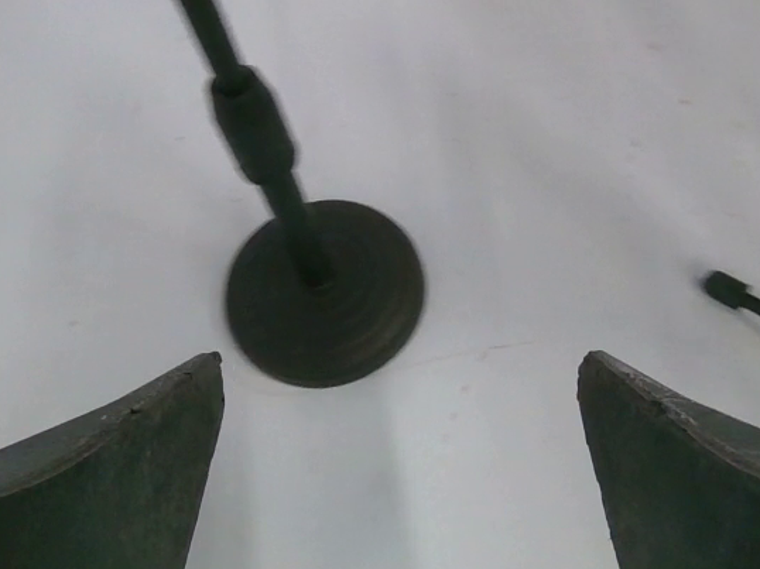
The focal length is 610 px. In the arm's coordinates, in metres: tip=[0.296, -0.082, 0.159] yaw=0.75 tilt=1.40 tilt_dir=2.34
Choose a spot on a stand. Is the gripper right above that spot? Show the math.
Stand: pixel (325, 276)
Spot straight below the gripper: (436, 497)
Gap right in the picture ≈ -0.053 m
Gap up in the picture ≈ 0.106 m
Picture right, in the arm's axes = (cos(yaw), sin(yaw)) = (cos(0.75), sin(0.75)) = (0.732, 0.682)
Picture up, in the arm's axes = (-sin(yaw), cos(yaw)) = (-0.682, 0.732)
Move = gap right × picture right + gap up × picture up = -0.053 × (0.732, 0.682) + 0.106 × (-0.682, 0.732) = (-0.111, 0.041) m
Target = tip + move = (0.296, -0.082) + (-0.111, 0.041) = (0.185, -0.041) m
Distance to move = √((-0.111)² + 0.041²) = 0.118 m
Lined up (within 0.02 m)? 0.118 ≥ 0.02, so no
